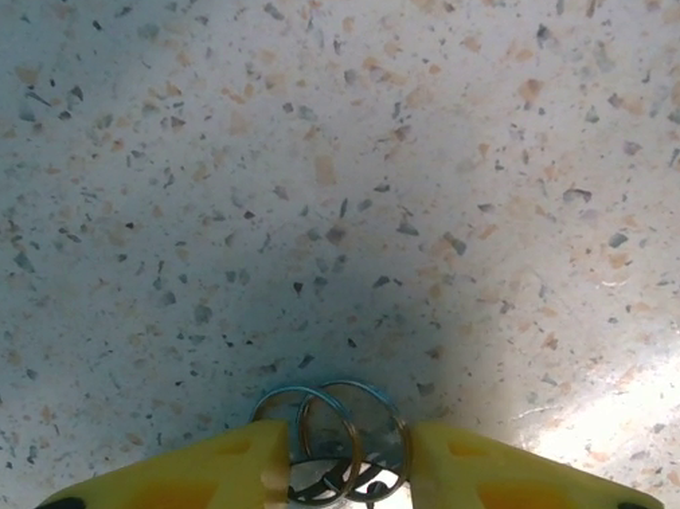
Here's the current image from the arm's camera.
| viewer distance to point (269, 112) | 9.0 centimeters |
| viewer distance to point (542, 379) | 9.4 centimeters |
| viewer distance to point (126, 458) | 10.4 centimeters |
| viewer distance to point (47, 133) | 9.4 centimeters |
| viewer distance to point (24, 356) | 10.2 centimeters |
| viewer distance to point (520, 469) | 7.1 centimeters |
